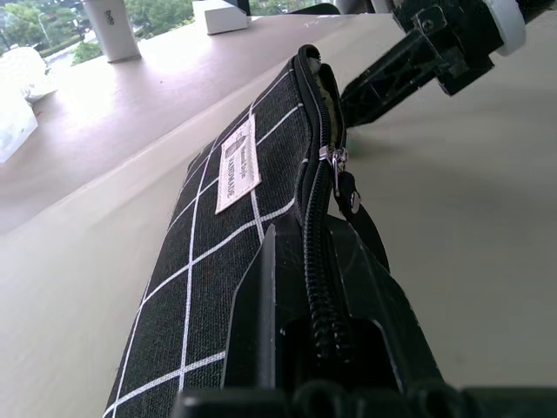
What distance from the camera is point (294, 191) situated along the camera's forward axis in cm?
10.7

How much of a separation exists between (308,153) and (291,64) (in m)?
0.071

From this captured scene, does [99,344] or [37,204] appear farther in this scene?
[37,204]

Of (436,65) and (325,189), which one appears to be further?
(436,65)

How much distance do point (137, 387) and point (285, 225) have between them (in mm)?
76

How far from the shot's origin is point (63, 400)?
0.127 meters

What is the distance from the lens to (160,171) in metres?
0.258

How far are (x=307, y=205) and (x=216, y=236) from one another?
2.23 inches

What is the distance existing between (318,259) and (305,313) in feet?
0.042

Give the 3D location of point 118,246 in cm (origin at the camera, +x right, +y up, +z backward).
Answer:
(-9.2, -2.1, -19.6)

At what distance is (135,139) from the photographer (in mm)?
313

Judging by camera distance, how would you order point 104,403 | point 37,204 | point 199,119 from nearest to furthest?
point 104,403
point 37,204
point 199,119

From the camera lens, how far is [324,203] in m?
0.090

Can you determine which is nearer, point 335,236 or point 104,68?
point 335,236

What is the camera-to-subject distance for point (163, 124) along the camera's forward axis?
0.333 metres

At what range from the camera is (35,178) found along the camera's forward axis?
27.3 cm

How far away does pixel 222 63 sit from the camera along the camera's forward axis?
0.484 metres

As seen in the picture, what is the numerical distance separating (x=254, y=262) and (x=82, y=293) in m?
0.136

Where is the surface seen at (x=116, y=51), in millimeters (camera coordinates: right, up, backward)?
(-265, 258, -551)

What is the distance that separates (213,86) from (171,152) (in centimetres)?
15.9

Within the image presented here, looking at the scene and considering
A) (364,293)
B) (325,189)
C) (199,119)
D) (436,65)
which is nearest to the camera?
(364,293)

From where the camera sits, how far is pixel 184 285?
0.129 m

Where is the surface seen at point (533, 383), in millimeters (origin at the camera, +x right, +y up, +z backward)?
(91, -62, -120)
